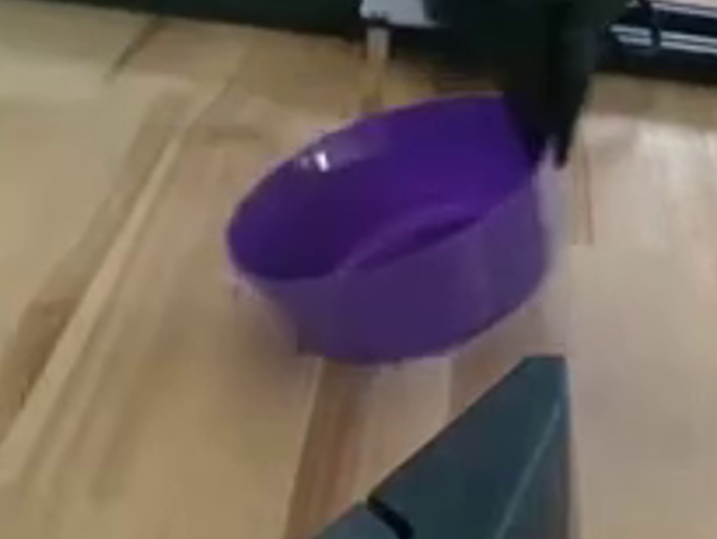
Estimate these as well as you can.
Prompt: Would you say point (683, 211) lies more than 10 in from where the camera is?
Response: yep

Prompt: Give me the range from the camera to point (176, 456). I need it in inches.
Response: The camera is 14.6 in from point (176, 456).

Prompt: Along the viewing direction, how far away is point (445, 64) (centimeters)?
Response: That's 60.6 cm.

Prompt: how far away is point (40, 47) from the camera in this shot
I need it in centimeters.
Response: Roughly 59.6 cm from the viewpoint.

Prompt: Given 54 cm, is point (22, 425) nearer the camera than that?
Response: yep

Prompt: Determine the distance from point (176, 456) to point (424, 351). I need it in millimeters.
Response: Around 85 mm.

